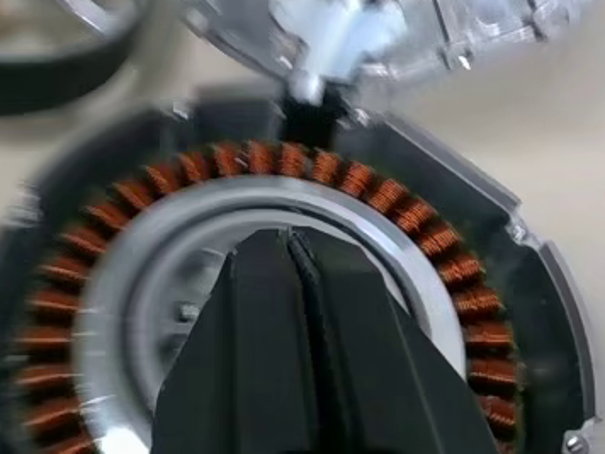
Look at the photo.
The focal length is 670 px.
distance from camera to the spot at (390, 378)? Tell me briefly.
6.7 cm from the camera.

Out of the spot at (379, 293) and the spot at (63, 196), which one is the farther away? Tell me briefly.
That would be the spot at (63, 196).

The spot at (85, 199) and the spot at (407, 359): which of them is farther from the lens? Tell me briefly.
The farther one is the spot at (85, 199).

